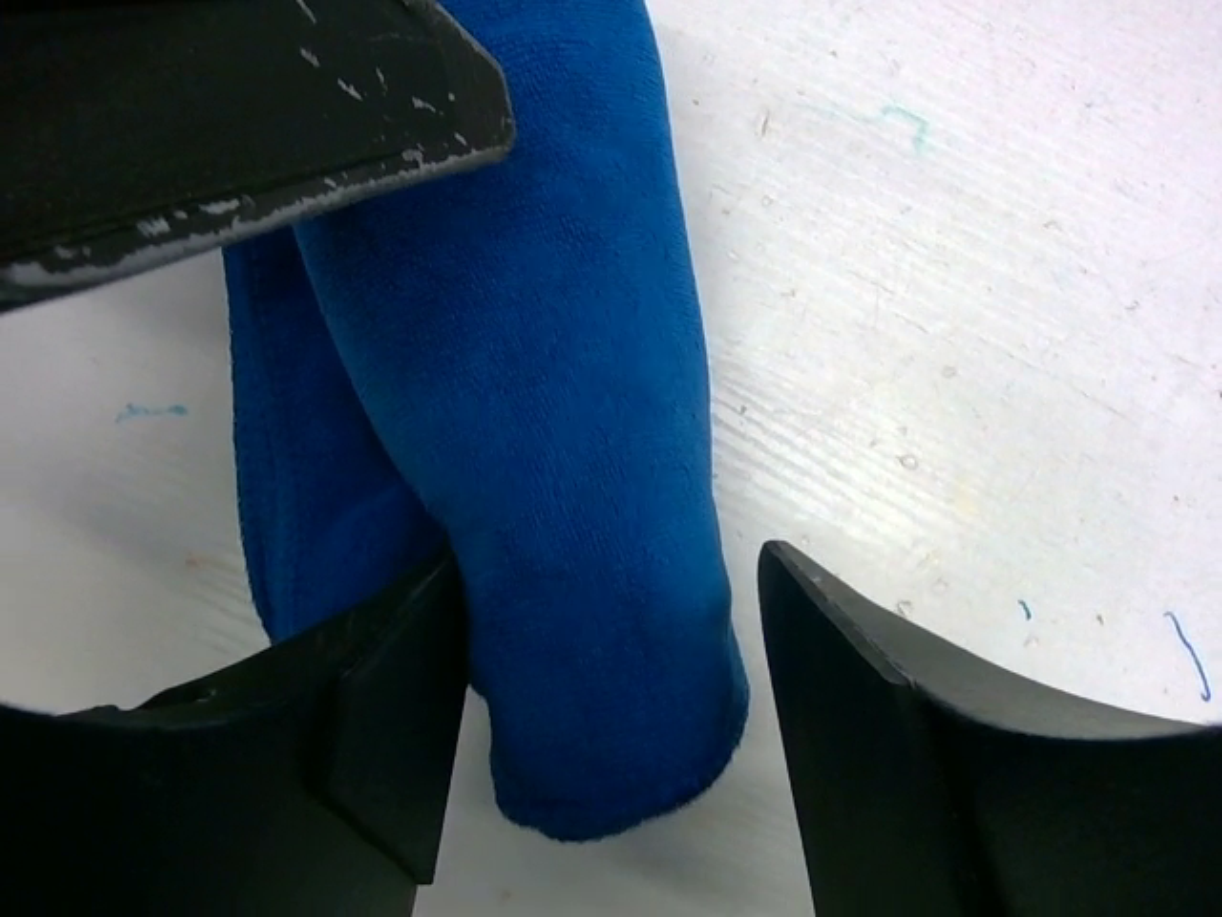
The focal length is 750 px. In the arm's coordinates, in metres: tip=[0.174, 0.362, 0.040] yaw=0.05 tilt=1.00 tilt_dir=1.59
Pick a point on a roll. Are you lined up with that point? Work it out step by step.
Roll: at (554, 440)
Going straight down, the gripper lands at: (619, 560)
Error right in the picture ≈ -0.011 m
Error up in the picture ≈ 0.020 m
Picture right, in the arm's axes = (cos(yaw), sin(yaw)) = (cos(0.05), sin(0.05)) = (0.999, 0.050)
Picture up, in the arm's axes = (-sin(yaw), cos(yaw)) = (-0.050, 0.999)
Move = error right · picture right + error up · picture up = -0.011 · (0.999, 0.050) + 0.020 · (-0.050, 0.999) = (-0.012, 0.019) m
Goal = tip + move = (0.174, 0.362) + (-0.012, 0.019) = (0.162, 0.381) m
Distance to move = √((-0.012)² + 0.019²) = 0.022 m
Lined up (within 0.02 m)? 0.022 ≥ 0.02, so no
